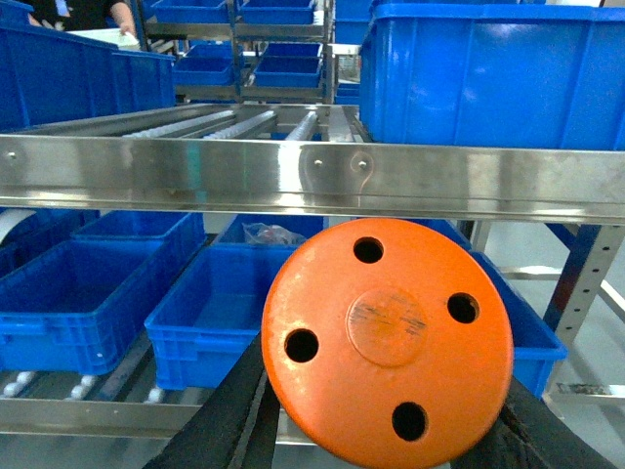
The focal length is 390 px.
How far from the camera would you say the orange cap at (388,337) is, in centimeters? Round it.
7 centimeters
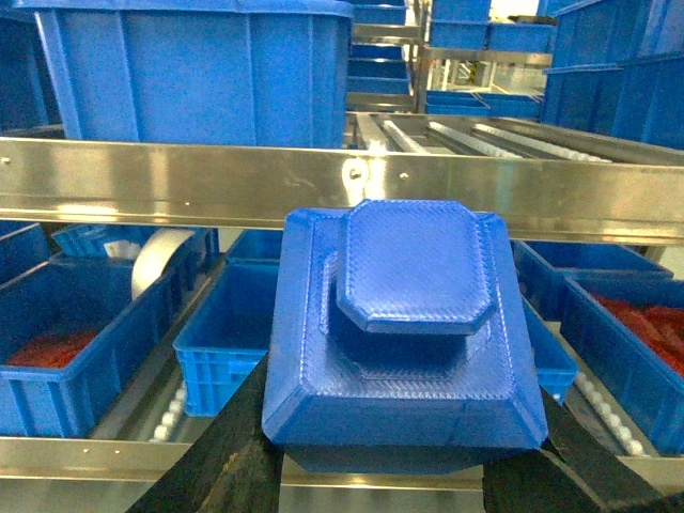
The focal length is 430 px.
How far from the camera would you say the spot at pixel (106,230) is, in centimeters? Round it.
116 centimeters
